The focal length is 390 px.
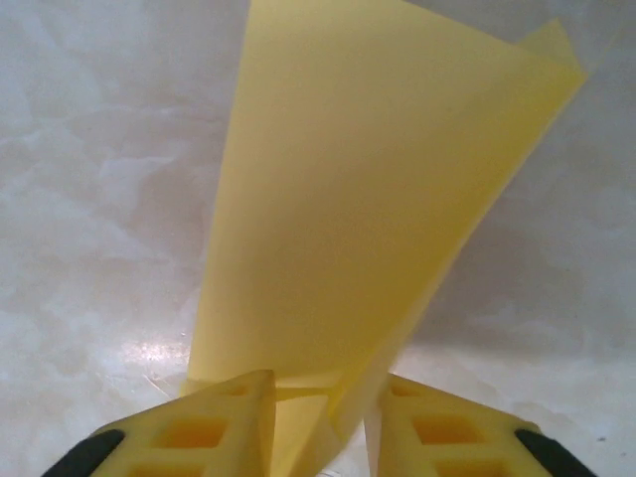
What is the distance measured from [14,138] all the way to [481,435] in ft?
0.44

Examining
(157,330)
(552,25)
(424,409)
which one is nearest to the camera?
(424,409)

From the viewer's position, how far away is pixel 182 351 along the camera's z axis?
0.12 metres

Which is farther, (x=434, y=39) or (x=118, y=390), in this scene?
(x=118, y=390)

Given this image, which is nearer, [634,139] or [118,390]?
[634,139]

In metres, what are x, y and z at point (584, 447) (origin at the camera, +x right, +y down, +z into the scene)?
(0.080, 0.061, 0.116)

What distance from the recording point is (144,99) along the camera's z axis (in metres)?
0.10

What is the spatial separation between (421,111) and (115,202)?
0.284ft

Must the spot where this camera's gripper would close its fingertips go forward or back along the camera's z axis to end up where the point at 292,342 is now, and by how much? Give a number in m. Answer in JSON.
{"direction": "forward", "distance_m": 0.020}

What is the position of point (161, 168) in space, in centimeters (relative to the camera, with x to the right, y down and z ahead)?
(-4.3, -2.0, 10.6)

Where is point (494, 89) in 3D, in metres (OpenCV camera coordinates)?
(0.044, -0.038, 0.096)

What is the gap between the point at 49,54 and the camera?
102 mm

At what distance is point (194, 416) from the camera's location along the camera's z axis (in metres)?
0.07

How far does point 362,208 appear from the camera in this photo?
0.10 metres

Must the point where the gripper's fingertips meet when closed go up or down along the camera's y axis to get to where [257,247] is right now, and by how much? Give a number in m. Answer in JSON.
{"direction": "up", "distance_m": 0.034}

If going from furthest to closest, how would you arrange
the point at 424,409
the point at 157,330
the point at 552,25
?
the point at 157,330 > the point at 552,25 > the point at 424,409

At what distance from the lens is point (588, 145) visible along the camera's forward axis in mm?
98

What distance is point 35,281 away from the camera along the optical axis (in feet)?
0.38

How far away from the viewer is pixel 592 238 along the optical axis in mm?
103

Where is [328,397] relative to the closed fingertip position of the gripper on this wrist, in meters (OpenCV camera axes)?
(0.002, 0.011, 0.023)

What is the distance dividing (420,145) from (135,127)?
7.6 centimetres

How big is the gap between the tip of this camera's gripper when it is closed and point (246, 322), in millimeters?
32

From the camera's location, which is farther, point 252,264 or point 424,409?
point 252,264

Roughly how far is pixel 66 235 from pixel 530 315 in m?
0.13

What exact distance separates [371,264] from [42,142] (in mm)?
97

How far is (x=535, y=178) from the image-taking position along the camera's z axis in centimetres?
10.1

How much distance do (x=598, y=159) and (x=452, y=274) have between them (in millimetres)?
47
